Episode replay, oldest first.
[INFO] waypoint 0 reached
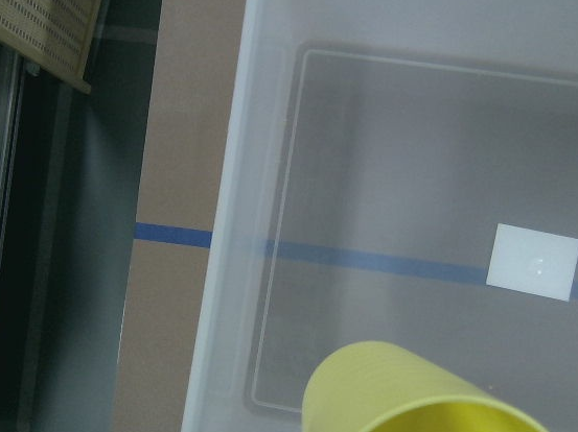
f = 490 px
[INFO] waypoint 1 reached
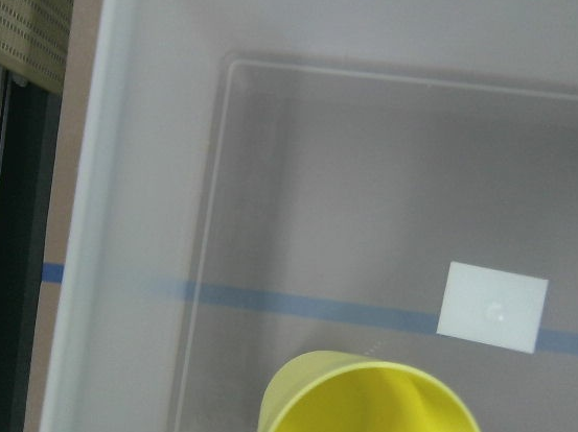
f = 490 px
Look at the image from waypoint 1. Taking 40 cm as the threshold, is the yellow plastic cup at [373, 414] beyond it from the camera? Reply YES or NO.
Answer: NO
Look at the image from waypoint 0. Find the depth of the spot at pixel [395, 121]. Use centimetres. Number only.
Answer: 28.2
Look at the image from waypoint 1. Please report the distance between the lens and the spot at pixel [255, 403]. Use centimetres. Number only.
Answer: 23.8
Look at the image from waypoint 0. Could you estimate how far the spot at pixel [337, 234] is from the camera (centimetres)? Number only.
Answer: 28.2
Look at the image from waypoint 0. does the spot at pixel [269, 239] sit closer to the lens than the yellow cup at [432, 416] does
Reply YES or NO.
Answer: NO
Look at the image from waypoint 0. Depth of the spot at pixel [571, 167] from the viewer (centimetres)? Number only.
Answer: 27.5
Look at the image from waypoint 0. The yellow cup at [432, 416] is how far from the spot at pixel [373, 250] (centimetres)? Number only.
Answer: 10.0
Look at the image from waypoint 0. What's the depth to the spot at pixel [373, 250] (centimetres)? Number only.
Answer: 28.0
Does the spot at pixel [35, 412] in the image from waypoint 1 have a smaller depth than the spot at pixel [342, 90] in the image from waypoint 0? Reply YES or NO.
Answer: YES
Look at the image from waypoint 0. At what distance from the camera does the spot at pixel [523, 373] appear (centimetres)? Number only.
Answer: 27.3
